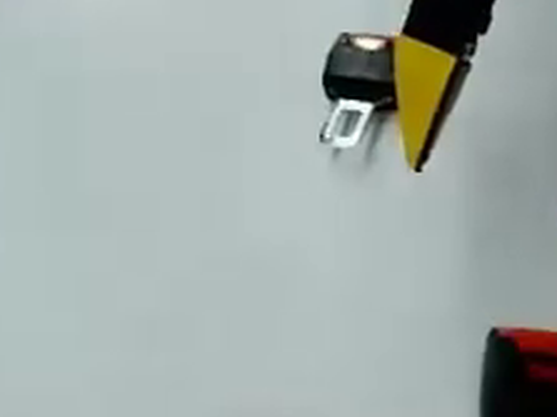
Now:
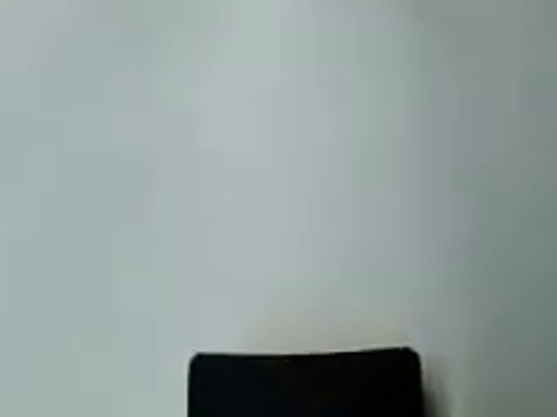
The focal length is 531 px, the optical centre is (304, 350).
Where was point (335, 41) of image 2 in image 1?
[324, 227]
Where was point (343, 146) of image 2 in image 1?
[306, 311]
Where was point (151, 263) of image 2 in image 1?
[166, 365]
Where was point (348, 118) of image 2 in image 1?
[315, 291]
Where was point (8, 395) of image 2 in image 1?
out of view
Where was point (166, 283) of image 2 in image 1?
[172, 381]
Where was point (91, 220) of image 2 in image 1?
[135, 325]
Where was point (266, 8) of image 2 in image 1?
[285, 190]
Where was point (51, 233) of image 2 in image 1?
[107, 326]
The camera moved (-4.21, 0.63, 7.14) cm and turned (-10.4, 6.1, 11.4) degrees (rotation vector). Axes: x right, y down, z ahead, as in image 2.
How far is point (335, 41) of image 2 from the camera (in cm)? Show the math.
Same point in image 1: (324, 227)
Lens distortion: too large to triangulate
Estimated depth ~ 15.8 cm
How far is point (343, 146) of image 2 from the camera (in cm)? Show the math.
Same point in image 1: (306, 311)
Lens distortion: too large to triangulate
Estimated depth ~ 15.0 cm
